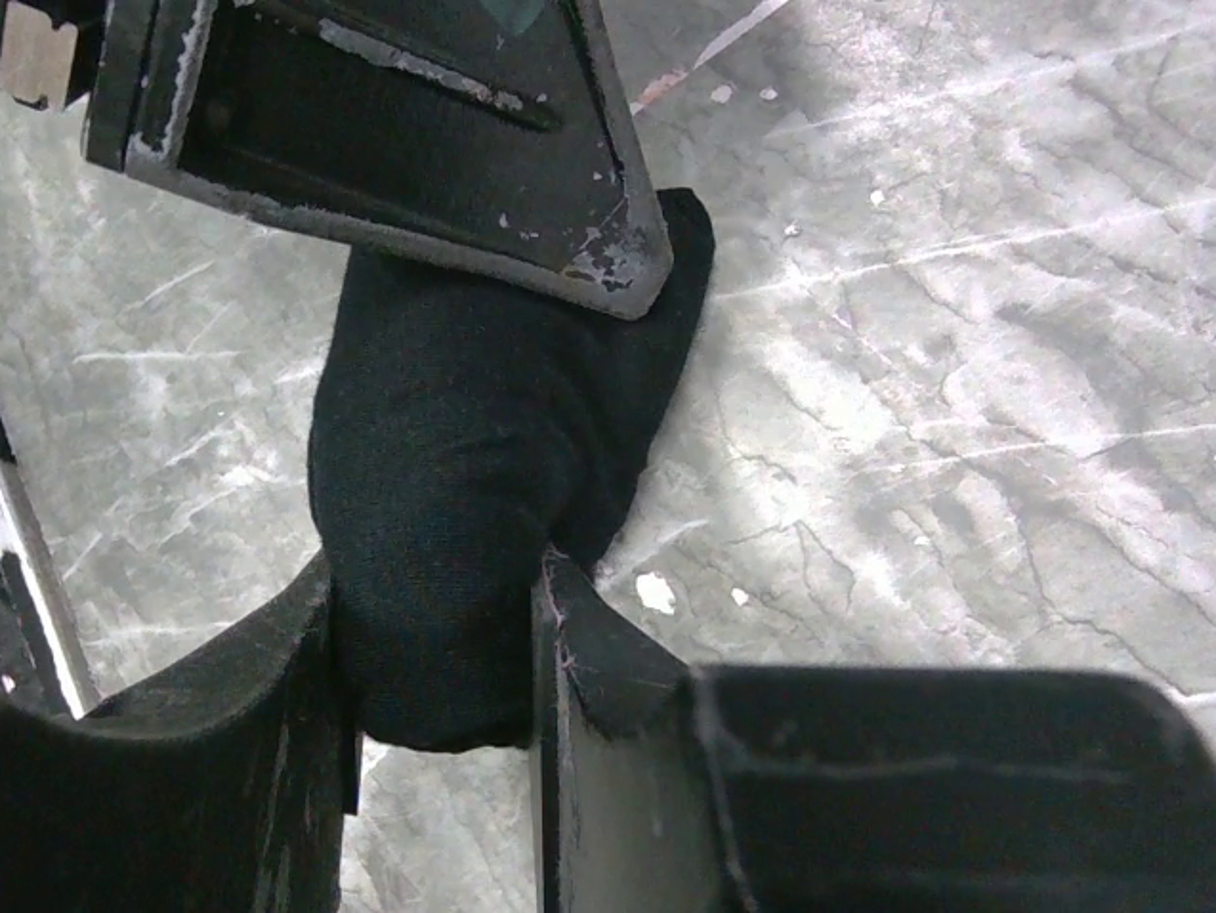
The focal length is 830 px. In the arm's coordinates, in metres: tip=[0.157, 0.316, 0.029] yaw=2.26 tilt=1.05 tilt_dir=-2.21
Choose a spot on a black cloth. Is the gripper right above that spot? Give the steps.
Black cloth: pixel (491, 402)
Where the gripper would land: (501, 555)
Error right in the image ~ 0.016 m
Error up in the image ~ 0.022 m
Image right, in the arm's axes = (cos(yaw), sin(yaw)) = (cos(2.26), sin(2.26)) = (-0.636, 0.772)
Image up, in the arm's axes = (-sin(yaw), cos(yaw)) = (-0.772, -0.636)
Move = error right * image right + error up * image up = 0.016 * (-0.636, 0.772) + 0.022 * (-0.772, -0.636) = (-0.027, -0.002) m
Goal = tip + move = (0.157, 0.316) + (-0.027, -0.002) = (0.130, 0.314) m
Length of the move = sqrt((-0.027)**2 + (-0.002)**2) = 0.027 m
Lined up (within 0.02 m)? 0.027 >= 0.02, so no
